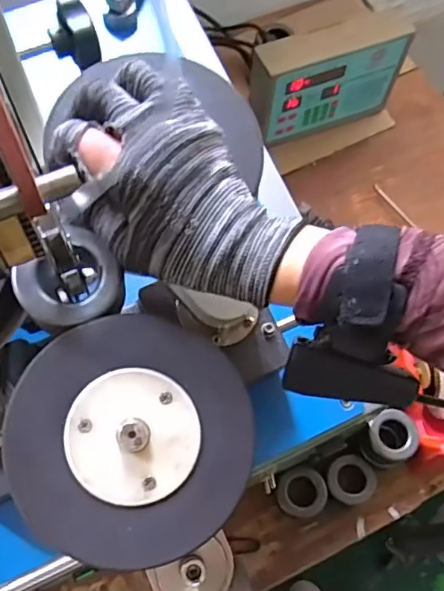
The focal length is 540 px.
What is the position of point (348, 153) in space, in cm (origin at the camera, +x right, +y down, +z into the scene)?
(20.6, -23.1, 90.7)

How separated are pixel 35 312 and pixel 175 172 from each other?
0.362ft

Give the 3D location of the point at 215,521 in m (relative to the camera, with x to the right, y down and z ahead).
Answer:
(-0.004, 0.120, 0.279)

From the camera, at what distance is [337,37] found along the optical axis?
76.9cm

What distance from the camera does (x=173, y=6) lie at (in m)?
0.630

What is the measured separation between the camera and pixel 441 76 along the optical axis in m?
1.499

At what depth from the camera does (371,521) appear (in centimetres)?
66.5

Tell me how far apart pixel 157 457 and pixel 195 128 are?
0.172 metres

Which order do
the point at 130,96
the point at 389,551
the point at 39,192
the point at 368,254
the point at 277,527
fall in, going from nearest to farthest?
the point at 39,192, the point at 368,254, the point at 130,96, the point at 277,527, the point at 389,551

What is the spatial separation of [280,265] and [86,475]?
0.147 m

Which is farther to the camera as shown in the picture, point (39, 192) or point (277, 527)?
point (277, 527)

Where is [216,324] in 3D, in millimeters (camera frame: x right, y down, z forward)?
(-5, 25, 458)

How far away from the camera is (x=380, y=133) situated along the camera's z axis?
91.3 centimetres

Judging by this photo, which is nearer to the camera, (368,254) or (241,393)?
(368,254)

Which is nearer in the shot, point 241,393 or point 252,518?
point 241,393

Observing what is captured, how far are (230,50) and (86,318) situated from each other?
2.417ft

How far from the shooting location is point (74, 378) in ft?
0.940

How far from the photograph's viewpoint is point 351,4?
1016mm

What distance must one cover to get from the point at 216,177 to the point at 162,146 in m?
0.033

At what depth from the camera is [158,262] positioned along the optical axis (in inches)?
11.23

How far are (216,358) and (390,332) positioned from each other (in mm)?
94

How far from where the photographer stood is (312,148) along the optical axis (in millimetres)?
888

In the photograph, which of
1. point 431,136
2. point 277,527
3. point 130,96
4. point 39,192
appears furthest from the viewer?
point 431,136
